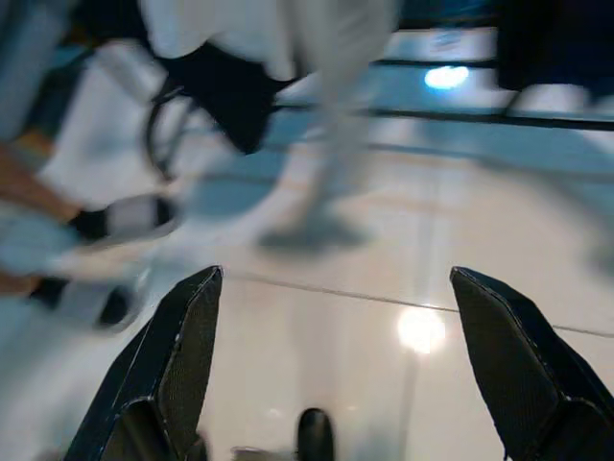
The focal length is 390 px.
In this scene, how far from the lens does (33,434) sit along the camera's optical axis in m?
0.794

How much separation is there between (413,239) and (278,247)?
0.919 feet

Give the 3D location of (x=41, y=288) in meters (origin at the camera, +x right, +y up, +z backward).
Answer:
(-0.598, -0.149, -0.882)

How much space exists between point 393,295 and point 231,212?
1.326ft

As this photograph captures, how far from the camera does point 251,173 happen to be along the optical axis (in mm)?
927

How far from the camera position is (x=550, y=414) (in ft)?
0.227

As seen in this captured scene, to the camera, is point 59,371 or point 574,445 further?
point 59,371

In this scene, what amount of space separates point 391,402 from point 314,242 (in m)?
0.340

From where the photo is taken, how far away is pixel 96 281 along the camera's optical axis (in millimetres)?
895

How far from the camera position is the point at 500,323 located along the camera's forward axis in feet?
0.287

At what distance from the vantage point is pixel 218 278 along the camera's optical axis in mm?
112

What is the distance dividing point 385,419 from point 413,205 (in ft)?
1.350

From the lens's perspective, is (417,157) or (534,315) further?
(417,157)

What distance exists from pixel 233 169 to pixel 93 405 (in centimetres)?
90.1

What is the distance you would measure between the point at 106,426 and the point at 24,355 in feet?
3.376

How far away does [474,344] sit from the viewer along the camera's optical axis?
3.94 inches

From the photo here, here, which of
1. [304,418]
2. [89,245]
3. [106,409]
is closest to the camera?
[106,409]

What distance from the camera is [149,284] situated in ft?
2.820

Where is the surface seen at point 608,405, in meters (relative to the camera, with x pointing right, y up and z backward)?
(0.050, -0.030, -0.064)

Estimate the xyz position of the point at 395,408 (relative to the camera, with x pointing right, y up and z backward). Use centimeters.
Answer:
(15.0, -30.7, -64.0)

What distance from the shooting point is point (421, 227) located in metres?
0.788

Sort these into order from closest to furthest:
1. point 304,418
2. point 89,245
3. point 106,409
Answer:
1. point 106,409
2. point 304,418
3. point 89,245

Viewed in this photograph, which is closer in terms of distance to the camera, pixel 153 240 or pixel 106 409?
pixel 106 409
